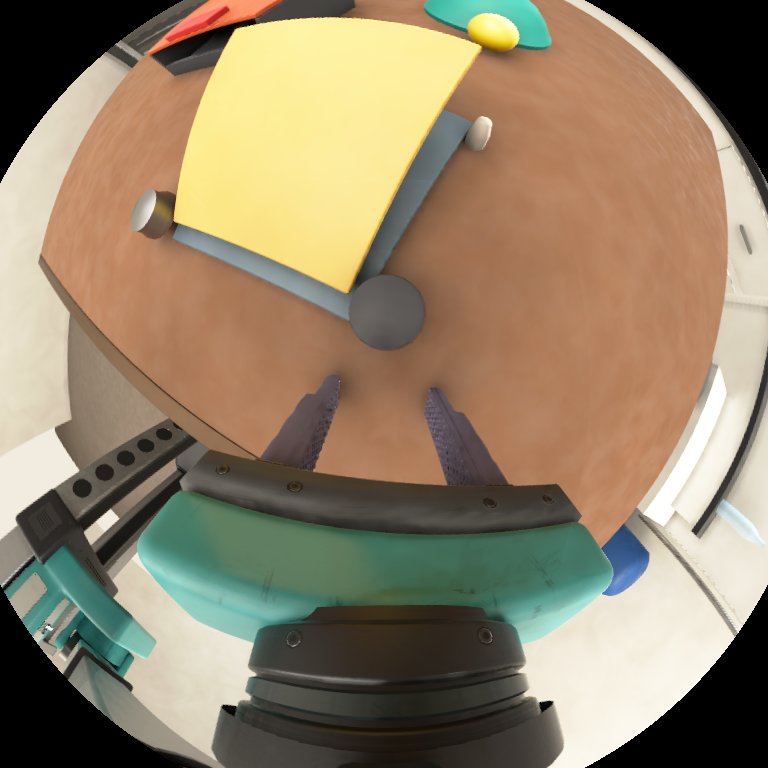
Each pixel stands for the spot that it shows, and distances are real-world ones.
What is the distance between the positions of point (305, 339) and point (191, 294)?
0.14 meters

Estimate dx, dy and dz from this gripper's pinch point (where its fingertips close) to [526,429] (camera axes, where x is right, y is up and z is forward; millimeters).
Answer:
(132, -33, 6)

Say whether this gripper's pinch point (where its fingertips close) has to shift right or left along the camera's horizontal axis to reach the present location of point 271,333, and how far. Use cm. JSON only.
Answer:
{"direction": "left", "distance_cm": 9.5}

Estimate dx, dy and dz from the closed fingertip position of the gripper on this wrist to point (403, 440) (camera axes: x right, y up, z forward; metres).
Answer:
(0.017, -0.040, 0.013)

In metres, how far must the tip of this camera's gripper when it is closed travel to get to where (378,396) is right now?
0.006

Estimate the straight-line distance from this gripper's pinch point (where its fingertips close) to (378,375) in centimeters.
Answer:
1.6

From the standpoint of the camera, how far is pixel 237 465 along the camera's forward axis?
0.229ft

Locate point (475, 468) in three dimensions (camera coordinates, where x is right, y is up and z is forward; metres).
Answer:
(0.040, -0.037, 0.106)

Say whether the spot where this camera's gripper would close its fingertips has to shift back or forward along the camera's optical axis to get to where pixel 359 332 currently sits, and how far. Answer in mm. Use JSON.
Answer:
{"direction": "back", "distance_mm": 56}

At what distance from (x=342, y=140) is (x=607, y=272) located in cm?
25.2

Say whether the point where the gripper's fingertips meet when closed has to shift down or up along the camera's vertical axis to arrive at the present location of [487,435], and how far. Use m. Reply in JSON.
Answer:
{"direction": "down", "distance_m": 0.037}

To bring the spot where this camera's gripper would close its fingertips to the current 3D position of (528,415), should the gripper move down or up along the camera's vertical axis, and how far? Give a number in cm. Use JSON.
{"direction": "down", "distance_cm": 2.0}

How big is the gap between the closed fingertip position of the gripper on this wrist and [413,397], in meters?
0.03

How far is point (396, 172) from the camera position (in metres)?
0.12

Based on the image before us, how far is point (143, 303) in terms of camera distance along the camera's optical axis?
20.0 centimetres

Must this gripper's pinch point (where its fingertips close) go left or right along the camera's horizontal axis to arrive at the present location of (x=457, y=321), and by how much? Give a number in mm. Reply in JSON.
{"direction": "right", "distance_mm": 57}

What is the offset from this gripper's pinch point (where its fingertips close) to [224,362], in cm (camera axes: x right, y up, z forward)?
(-14.9, 2.9, 0.4)

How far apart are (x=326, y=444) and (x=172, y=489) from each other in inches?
44.31

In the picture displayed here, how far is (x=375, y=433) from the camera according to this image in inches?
8.71

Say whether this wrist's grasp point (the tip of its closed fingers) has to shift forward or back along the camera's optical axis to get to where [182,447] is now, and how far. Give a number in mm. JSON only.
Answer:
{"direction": "forward", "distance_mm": 525}
